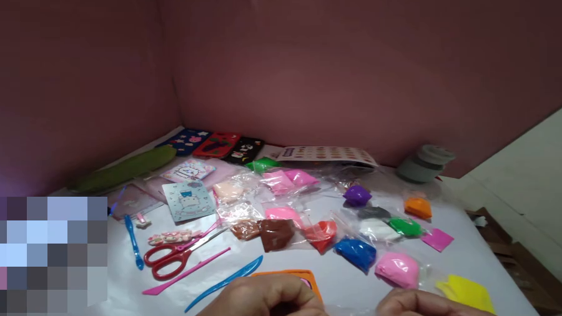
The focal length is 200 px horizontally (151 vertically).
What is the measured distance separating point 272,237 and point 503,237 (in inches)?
70.18

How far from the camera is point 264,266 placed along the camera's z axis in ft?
0.730

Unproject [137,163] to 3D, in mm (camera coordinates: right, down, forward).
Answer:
(-259, 13, 346)

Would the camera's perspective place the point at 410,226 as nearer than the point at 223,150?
Yes

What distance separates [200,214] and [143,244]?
8.5 centimetres

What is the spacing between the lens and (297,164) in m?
0.441

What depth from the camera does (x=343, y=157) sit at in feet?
1.412

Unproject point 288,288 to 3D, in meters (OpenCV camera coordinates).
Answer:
(0.006, 0.123, 0.124)

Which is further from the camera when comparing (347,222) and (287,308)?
(347,222)

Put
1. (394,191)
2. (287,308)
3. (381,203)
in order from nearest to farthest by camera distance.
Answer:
(287,308) < (381,203) < (394,191)

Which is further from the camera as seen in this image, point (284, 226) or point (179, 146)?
point (179, 146)

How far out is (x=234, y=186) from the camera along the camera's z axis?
34.4 cm

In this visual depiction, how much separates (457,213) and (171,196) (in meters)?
0.540

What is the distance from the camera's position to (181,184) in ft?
1.051

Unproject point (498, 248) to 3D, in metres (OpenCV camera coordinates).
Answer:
(1.375, 0.765, 1.227)

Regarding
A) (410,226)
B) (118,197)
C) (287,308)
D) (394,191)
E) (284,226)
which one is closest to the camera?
(287,308)

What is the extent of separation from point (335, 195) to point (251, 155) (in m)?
0.225

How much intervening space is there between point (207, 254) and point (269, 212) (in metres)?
0.121

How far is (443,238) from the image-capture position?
0.328 meters

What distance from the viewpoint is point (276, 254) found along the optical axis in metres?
0.241

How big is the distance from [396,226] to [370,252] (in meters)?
0.096

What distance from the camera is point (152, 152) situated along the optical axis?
37.6 cm

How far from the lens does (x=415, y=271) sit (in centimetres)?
22.7
